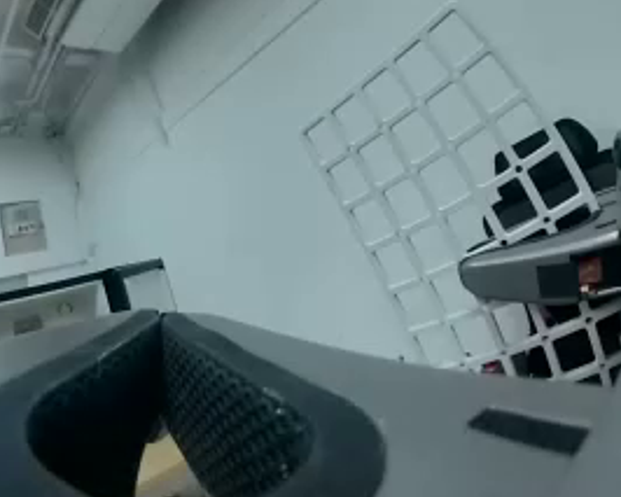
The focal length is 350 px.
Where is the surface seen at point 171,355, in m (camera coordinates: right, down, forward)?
(-0.039, 0.034, 0.103)

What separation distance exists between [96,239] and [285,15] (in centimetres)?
276.5

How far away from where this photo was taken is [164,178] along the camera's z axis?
245.8 cm

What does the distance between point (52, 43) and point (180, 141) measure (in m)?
1.342

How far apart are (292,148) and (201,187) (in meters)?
0.751

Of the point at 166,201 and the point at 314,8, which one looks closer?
the point at 314,8

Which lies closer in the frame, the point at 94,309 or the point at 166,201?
the point at 94,309

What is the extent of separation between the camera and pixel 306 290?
2.076 meters

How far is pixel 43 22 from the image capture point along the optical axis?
1447 mm

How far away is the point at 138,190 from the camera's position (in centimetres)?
263.9

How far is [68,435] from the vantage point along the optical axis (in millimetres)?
67

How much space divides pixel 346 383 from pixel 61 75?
3559 millimetres

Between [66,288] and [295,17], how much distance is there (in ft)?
5.673

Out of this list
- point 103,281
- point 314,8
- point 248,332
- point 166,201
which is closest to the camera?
point 248,332

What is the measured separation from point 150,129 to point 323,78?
1.463m

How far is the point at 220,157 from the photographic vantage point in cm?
215.6

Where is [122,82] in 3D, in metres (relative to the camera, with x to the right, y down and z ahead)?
(-1.515, -1.373, 2.444)

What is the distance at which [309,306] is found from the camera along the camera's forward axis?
2093 mm

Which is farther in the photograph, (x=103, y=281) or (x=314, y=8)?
(x=314, y=8)

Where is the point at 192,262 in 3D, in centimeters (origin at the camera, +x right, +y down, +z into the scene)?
(-80.9, 12.4, 247.5)

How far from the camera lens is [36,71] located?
2054 mm

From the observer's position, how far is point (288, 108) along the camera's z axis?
6.094ft

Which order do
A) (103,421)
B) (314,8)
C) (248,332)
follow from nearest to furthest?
(103,421) < (248,332) < (314,8)
